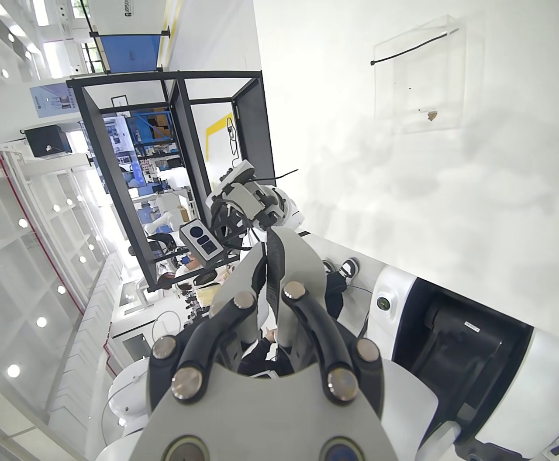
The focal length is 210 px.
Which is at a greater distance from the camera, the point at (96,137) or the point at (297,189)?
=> the point at (96,137)
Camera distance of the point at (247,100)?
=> 101.4 cm
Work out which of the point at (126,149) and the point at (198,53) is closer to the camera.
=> the point at (198,53)
